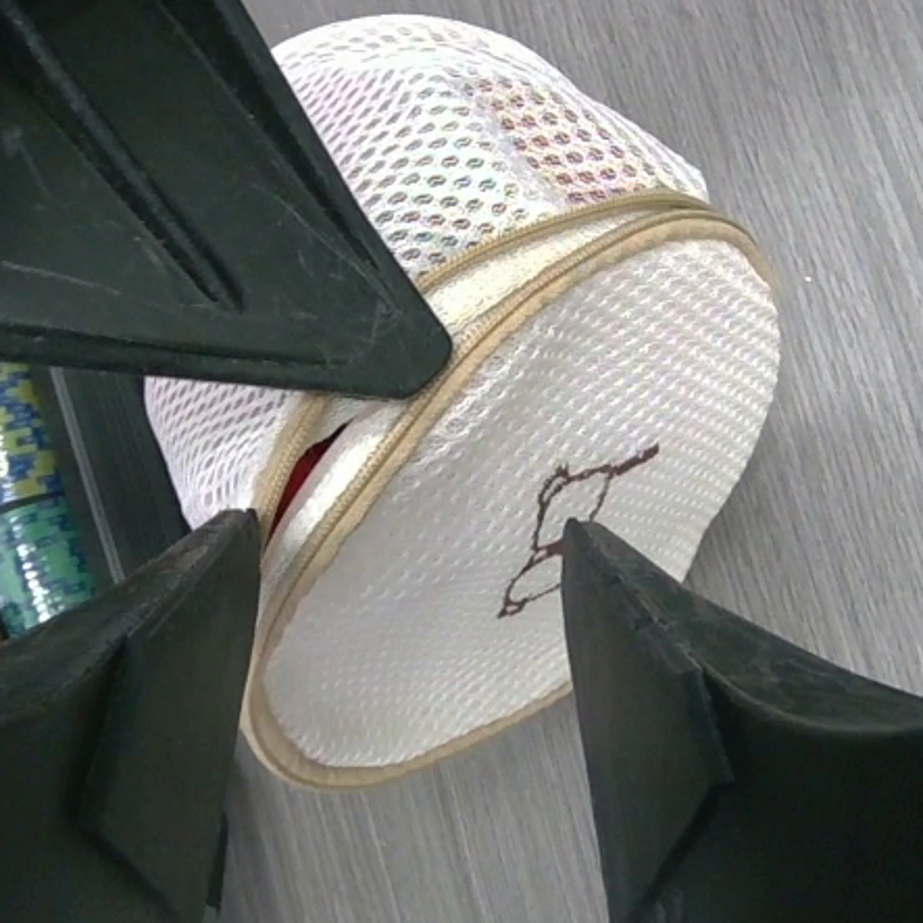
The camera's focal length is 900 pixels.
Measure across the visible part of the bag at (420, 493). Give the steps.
Real size ≈ 16.1 cm
Endpoints: (309, 785), (576, 88)
Size in pixels = √((576 - 309)² + (785 - 88)²) = 746 px
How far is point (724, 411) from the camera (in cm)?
21.0
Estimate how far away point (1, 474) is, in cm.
33.6
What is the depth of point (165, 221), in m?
0.119
